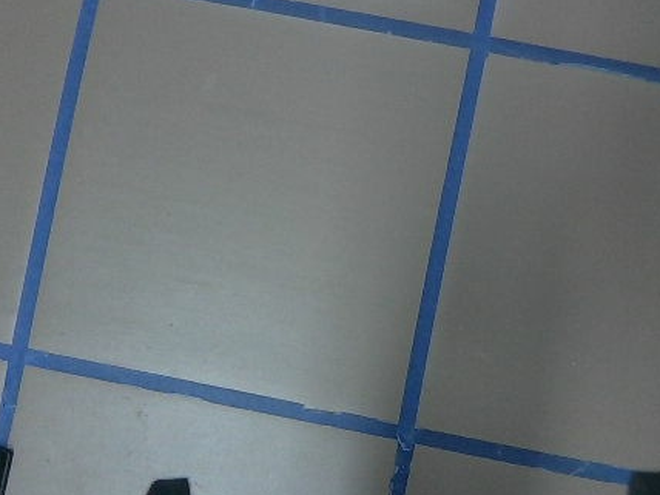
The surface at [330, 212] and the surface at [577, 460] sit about 8.2 inches from each other.
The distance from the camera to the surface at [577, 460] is 16.6 inches.
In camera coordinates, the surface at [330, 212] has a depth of 17.1 inches.
